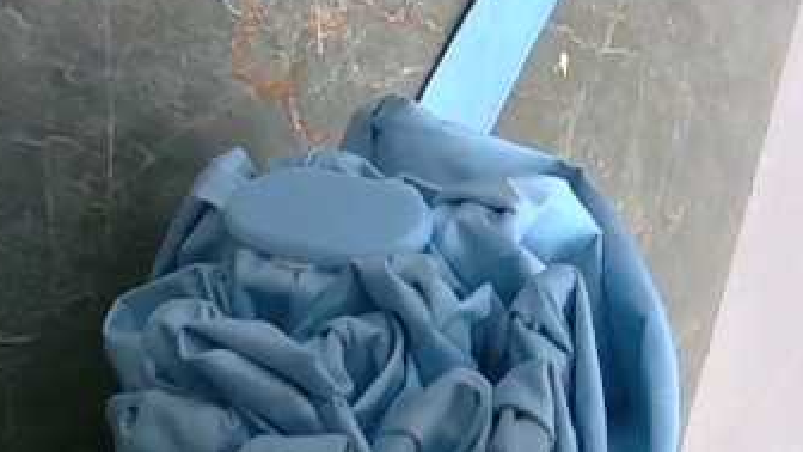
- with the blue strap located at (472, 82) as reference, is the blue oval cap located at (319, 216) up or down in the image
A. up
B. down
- B
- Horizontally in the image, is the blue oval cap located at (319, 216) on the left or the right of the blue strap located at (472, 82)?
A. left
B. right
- A
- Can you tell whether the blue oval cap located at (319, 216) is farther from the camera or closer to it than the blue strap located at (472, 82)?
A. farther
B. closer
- B
